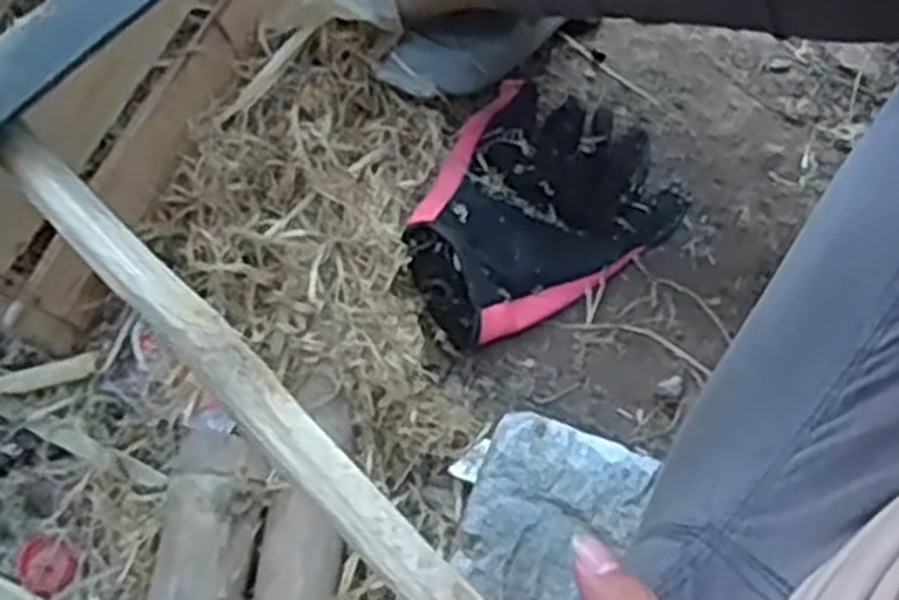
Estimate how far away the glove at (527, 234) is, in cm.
67.4
